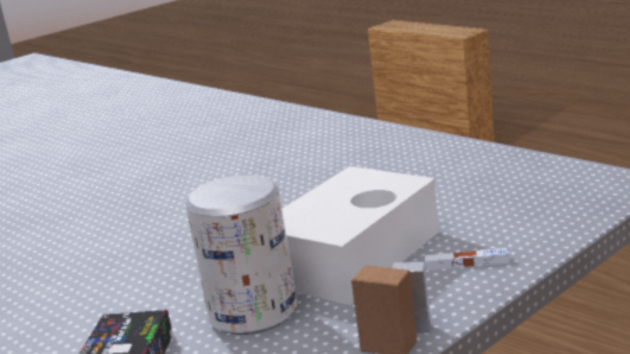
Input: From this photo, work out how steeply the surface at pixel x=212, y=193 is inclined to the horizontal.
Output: 0 degrees
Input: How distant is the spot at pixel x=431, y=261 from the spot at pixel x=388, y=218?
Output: 0.053 m
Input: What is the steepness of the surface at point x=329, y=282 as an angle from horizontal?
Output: 90 degrees
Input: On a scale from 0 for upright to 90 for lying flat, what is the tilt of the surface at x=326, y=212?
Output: 90 degrees
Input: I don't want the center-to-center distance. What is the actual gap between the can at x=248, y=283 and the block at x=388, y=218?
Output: 0.006 m
